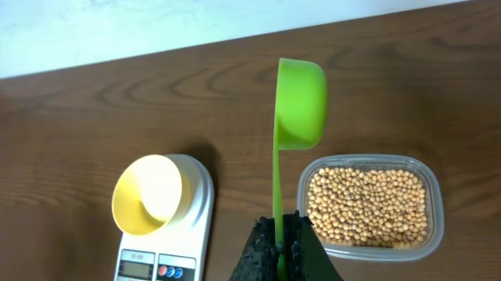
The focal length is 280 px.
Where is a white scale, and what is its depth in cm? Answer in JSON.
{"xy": [161, 257], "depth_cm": 42.9}
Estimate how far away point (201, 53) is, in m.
0.598
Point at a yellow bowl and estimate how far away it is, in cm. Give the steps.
Position in the image: (152, 195)
Edges: (133, 162), (163, 226)
Size in the image = √((163 - 133)² + (226 - 162)²) = 71 px
Actual size ≈ 10.9 cm
Distance = focal length × actual size / size in the image = 280 × 10.9 / 71 = 43.0 cm
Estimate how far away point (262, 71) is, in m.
0.532
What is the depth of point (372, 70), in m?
0.466
